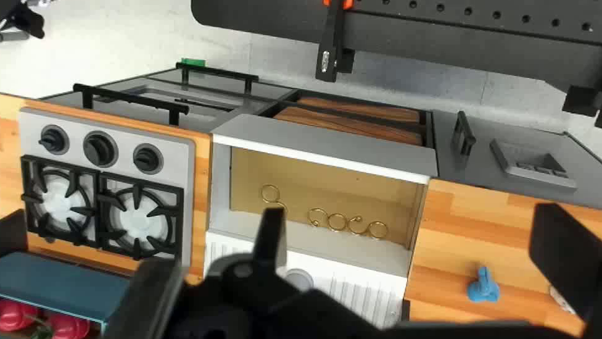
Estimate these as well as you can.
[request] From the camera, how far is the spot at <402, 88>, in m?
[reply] 1.165 m.
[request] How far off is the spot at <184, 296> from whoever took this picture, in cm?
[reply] 11.0 cm.
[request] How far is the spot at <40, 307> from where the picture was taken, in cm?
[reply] 71.0 cm.
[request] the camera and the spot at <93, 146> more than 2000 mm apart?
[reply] No.
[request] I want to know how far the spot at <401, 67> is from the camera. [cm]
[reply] 114.8 cm.
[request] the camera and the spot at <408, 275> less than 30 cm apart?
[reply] No.
